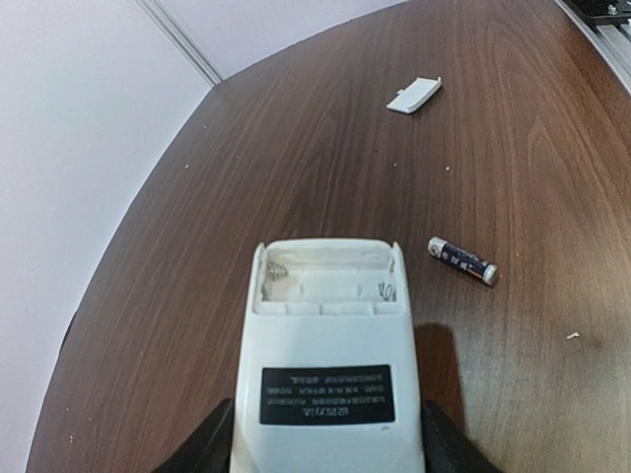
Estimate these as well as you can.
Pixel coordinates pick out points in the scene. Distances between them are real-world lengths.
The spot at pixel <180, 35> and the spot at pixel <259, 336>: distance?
82.5 centimeters.

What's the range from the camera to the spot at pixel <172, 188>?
45.6 centimeters.

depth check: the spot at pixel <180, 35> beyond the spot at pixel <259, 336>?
Yes.

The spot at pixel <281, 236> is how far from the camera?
26.1 centimeters.

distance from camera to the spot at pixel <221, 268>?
27.9 centimeters.

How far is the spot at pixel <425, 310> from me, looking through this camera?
16.8 centimeters.

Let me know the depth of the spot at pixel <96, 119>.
49.7 centimeters.

